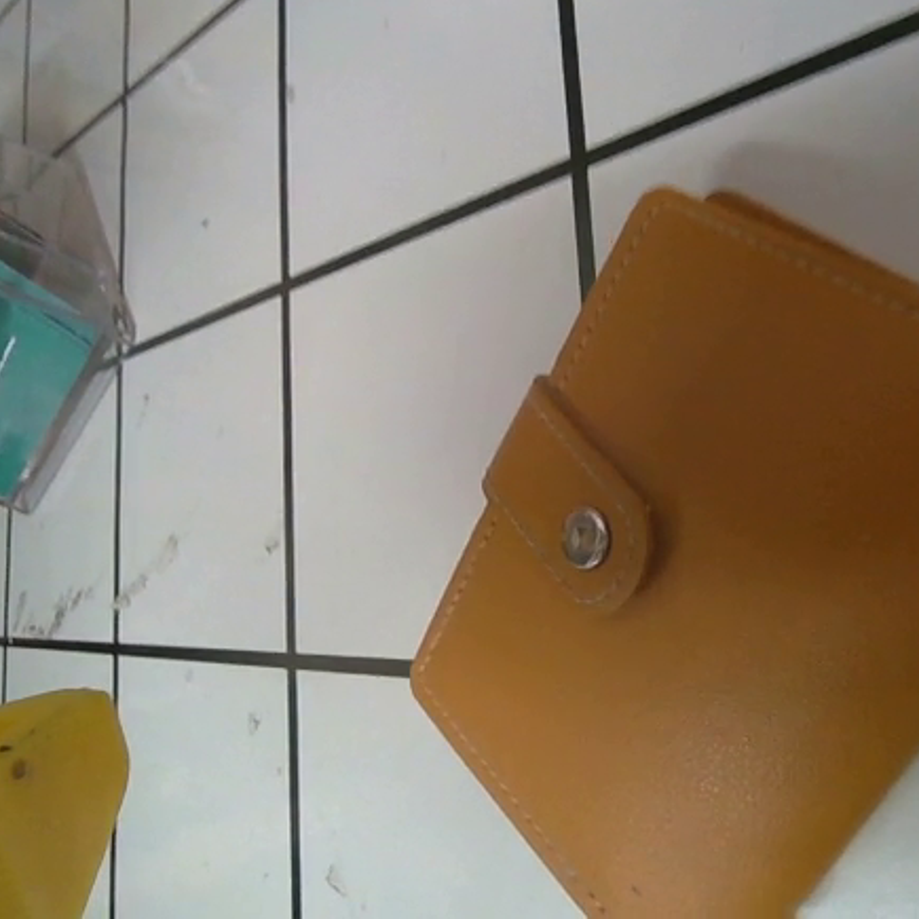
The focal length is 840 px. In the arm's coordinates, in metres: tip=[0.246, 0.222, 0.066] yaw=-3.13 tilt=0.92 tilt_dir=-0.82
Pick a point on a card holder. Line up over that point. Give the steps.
Card holder: pixel (786, 603)
Going straight down, the gripper lands at: (696, 688)
Error right in the image: about 0.015 m
Error up in the image: about 0.012 m
Image right, in the arm's axes = (cos(yaw), sin(yaw)) = (cos(-3.13), sin(-3.13)) = (-1.000, -0.012)
Image up, in the arm's axes = (-sin(yaw), cos(yaw)) = (0.012, -1.000)
Move = error right * image right + error up * image up = 0.015 * (-1.000, -0.012) + 0.012 * (0.012, -1.000) = (-0.015, -0.012) m
New position = tip + move = (0.246, 0.222) + (-0.015, -0.012) = (0.231, 0.210) m
Distance to move = sqrt((-0.015)^2 + (-0.012)^2) = 0.019 m
Already lined up (within 0.02 m)? 0.019 < 0.02, so yes
